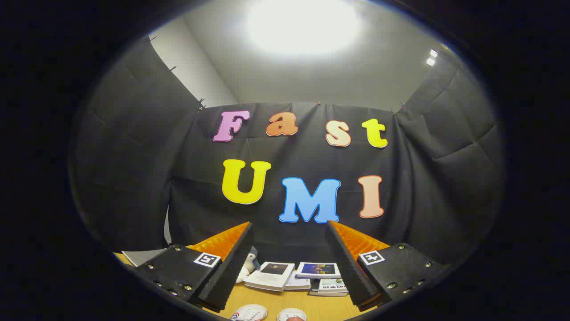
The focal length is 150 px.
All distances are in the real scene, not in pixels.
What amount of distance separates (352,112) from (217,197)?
4.134 ft

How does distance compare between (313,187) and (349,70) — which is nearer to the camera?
(313,187)

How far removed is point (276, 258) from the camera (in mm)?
695

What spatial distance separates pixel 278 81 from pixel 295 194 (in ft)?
7.283

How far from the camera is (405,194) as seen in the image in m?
0.695

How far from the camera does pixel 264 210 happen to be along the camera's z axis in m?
0.814

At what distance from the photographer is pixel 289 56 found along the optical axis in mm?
1556

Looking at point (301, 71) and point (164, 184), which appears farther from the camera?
point (301, 71)

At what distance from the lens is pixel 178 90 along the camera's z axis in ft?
2.659

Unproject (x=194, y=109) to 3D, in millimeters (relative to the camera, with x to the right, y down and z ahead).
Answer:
(-893, -616, 1075)

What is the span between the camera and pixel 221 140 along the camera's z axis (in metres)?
1.013

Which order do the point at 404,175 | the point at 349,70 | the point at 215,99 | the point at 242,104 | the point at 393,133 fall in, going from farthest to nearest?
the point at 215,99 > the point at 349,70 > the point at 242,104 > the point at 393,133 > the point at 404,175

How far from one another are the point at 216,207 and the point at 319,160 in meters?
0.751

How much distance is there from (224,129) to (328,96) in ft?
6.707

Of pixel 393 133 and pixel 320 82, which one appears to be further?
pixel 320 82

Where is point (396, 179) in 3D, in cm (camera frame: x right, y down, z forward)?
(70.3, 10.2, 76.2)

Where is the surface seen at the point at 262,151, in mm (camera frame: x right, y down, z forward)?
(-174, -113, 959)

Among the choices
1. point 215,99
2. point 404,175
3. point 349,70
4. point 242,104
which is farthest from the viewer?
point 215,99

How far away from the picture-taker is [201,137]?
1.034 m

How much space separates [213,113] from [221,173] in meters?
0.695

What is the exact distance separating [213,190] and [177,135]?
618mm

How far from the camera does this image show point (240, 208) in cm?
82.4

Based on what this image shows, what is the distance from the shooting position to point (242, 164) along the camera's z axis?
3.049ft
